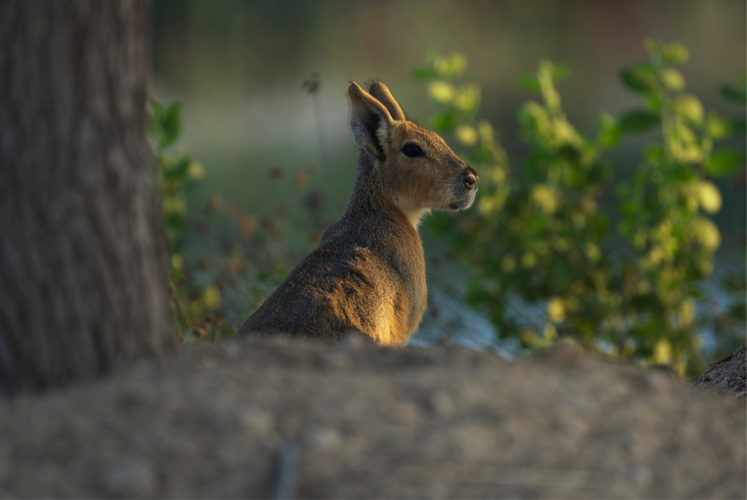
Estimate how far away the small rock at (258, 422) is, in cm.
1593.2
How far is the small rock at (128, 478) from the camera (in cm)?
1434.8
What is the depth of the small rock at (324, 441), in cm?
1547.4
